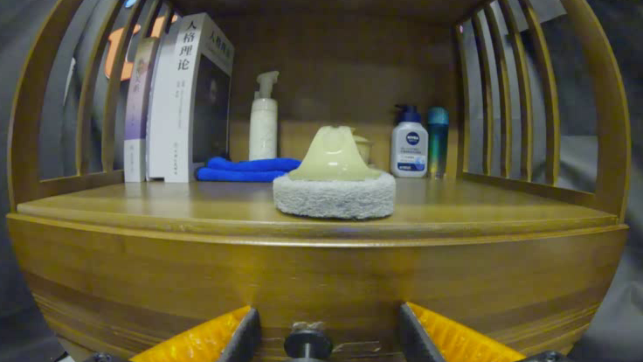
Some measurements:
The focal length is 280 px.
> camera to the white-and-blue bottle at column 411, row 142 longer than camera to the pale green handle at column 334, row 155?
yes
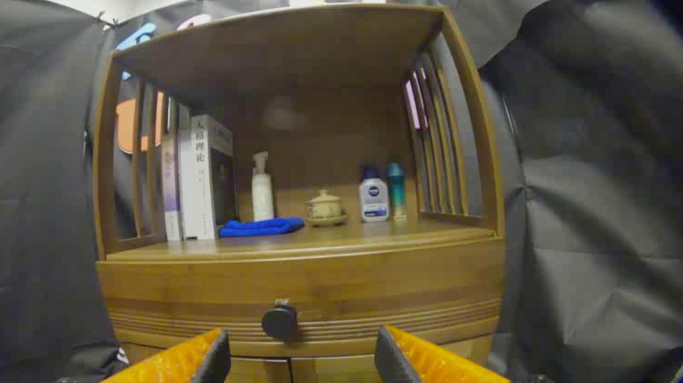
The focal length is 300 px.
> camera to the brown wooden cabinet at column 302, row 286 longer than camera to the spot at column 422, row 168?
no
